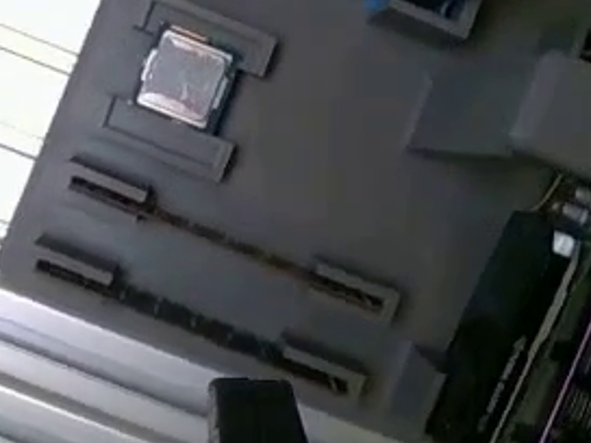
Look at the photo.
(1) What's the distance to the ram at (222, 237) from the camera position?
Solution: Around 36.5 cm
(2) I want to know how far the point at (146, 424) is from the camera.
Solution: Around 37.6 cm
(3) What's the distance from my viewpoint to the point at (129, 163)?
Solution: Around 35.4 cm
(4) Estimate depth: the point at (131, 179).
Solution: Around 35.5 cm
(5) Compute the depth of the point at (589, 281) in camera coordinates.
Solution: Around 39.8 cm
